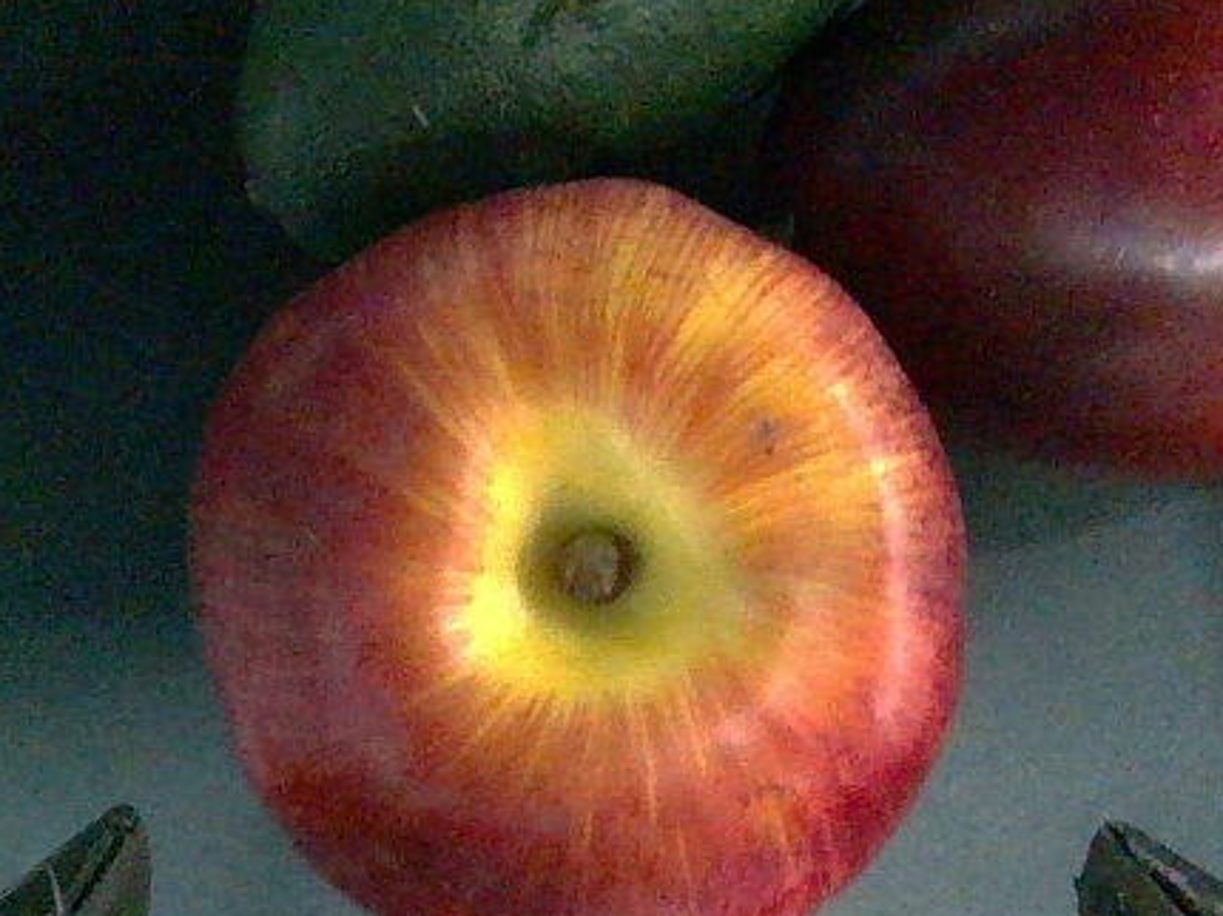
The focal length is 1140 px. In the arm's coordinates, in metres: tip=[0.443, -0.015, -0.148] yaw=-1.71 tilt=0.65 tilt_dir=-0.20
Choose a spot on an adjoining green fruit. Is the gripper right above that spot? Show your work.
Adjoining green fruit: at (524, 21)
Where the gripper would land: (609, 856)
Error right in the image ≈ -0.009 m
Error up in the image ≈ 0.083 m
Image right, in the arm's axes = (cos(yaw), sin(yaw)) = (cos(-1.71), sin(-1.71)) = (-0.139, -0.990)
Image up, in the arm's axes = (-sin(yaw), cos(yaw)) = (0.990, -0.139)
Move = error right × image right + error up × image up = -0.009 × (-0.139, -0.990) + 0.083 × (0.990, -0.139) = (0.083, -0.003) m
New position = tip + move = (0.443, -0.015) + (0.083, -0.003) = (0.526, -0.018) m
Distance to move = √(0.083² + (-0.003)²) = 0.083 m
Lined up (within 0.02 m)? 0.083 ≥ 0.02, so no
